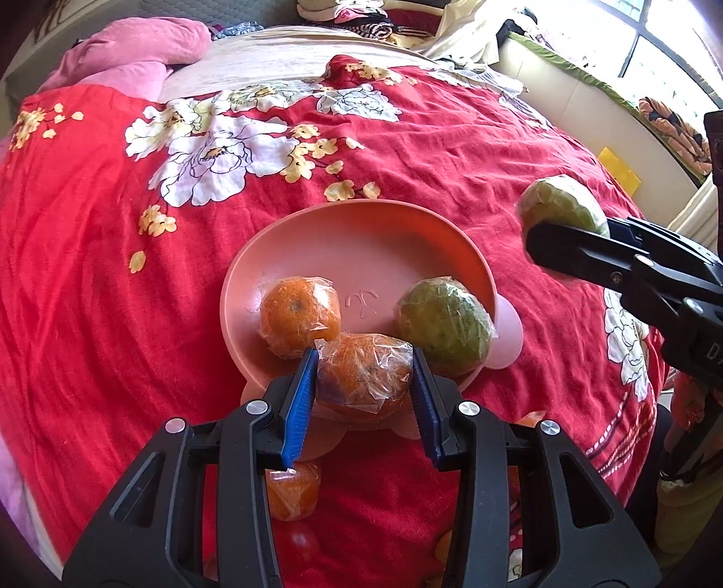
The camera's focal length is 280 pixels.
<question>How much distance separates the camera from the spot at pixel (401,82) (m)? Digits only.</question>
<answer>0.328</answer>
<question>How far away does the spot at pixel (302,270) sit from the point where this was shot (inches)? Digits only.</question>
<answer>6.3</answer>
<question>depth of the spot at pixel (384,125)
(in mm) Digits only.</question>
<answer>260</answer>
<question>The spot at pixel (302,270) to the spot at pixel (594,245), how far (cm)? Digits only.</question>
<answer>14.8</answer>
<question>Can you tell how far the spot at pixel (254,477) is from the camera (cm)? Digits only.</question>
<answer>5.2</answer>
